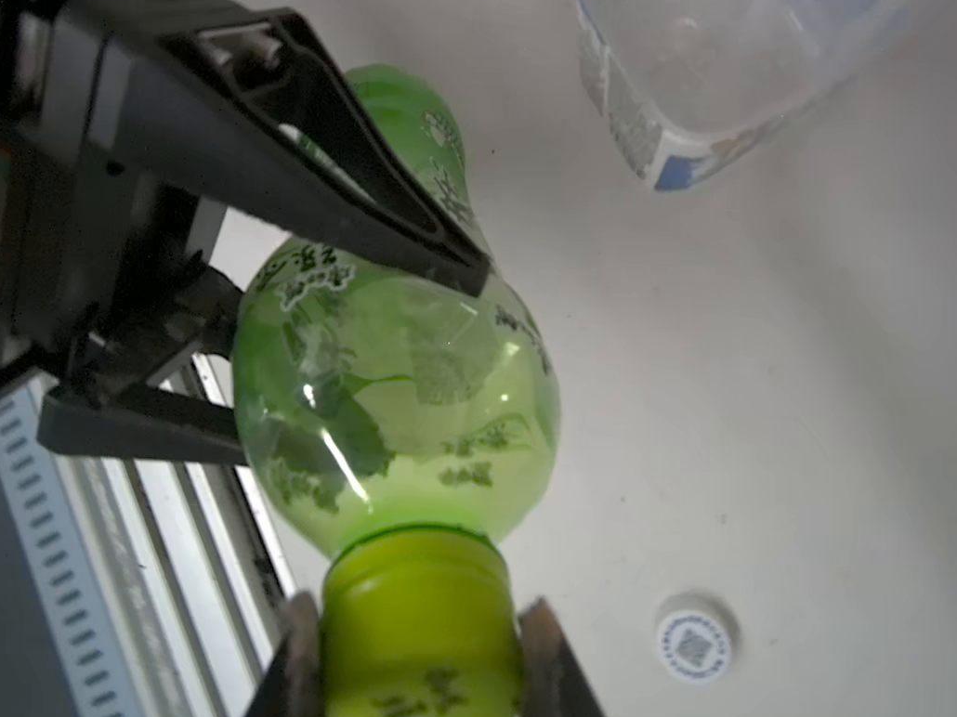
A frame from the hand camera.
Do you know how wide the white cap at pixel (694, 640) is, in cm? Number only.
3.1
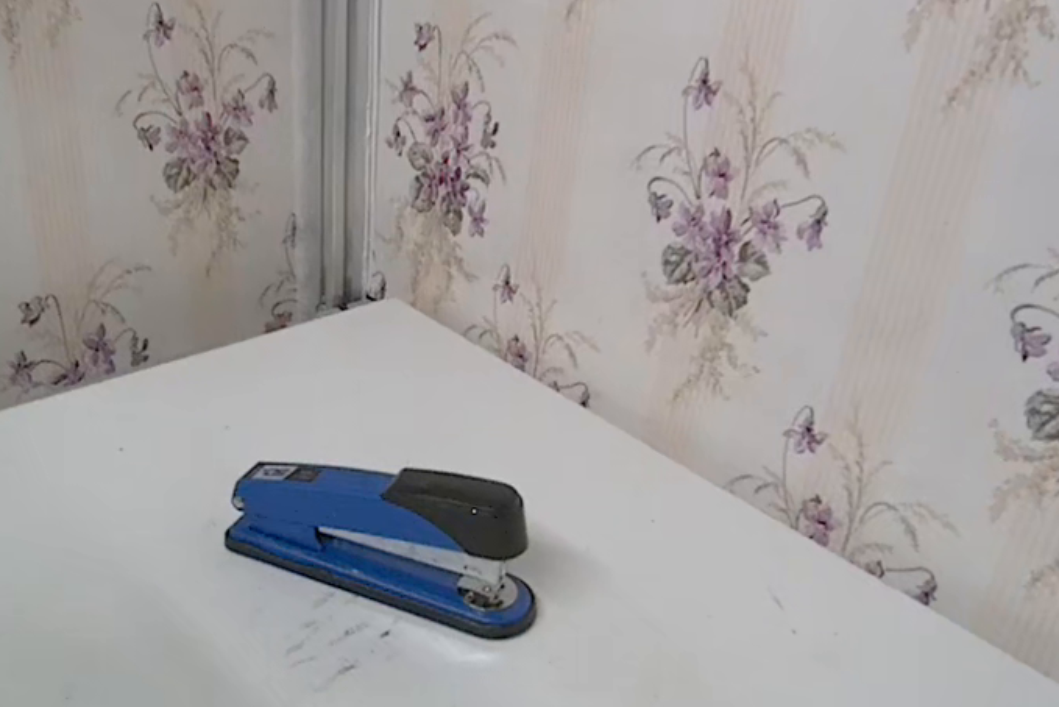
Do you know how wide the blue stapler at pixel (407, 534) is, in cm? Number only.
5.7
